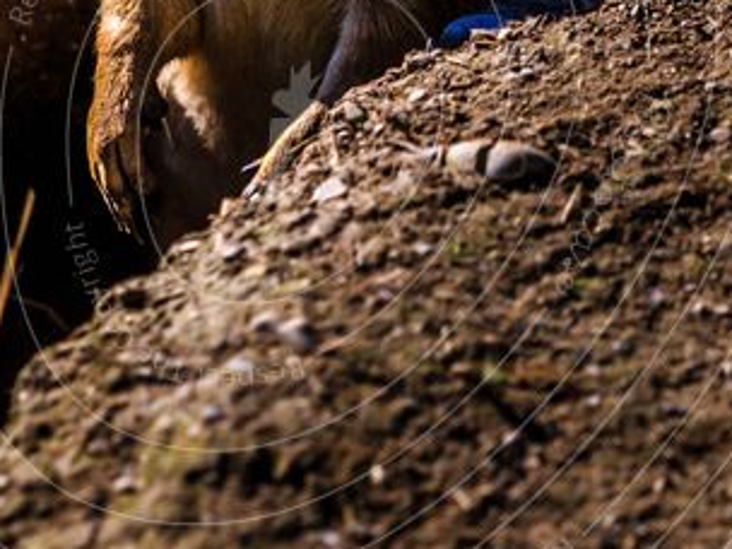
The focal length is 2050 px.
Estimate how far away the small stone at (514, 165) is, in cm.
383.8
